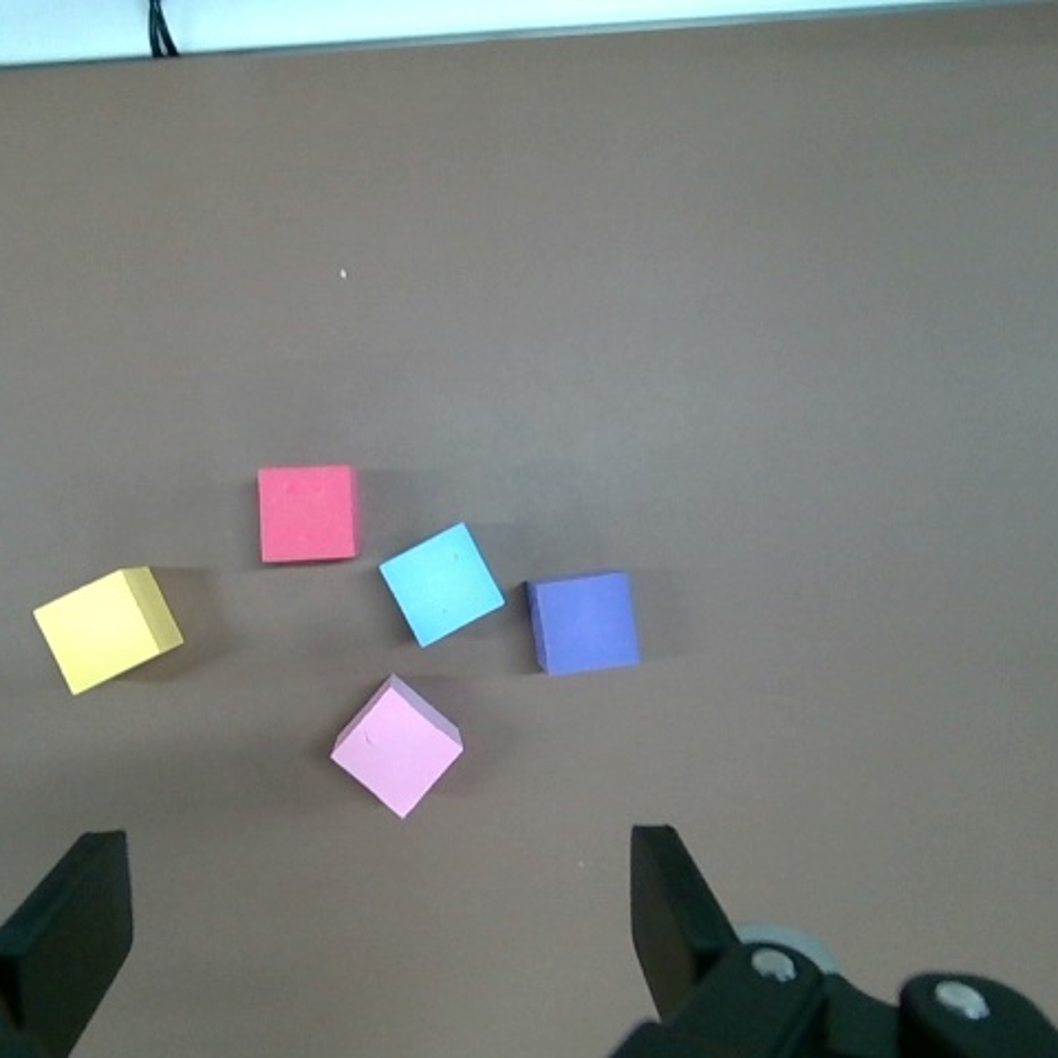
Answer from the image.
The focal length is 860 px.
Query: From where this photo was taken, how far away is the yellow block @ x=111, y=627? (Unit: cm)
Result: Depth: 54.1 centimeters.
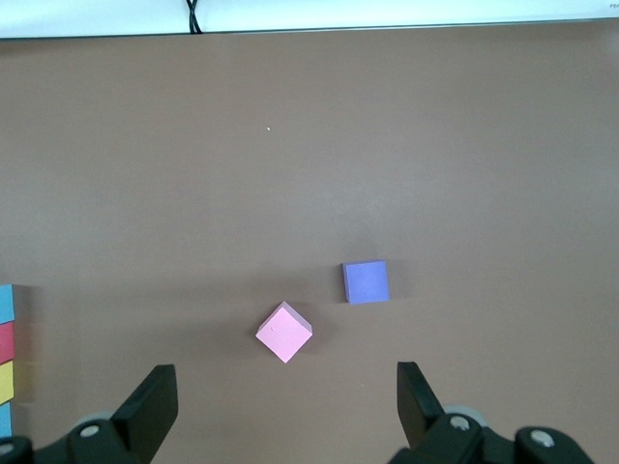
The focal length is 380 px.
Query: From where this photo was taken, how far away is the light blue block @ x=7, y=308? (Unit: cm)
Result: Depth: 59.9 centimeters.
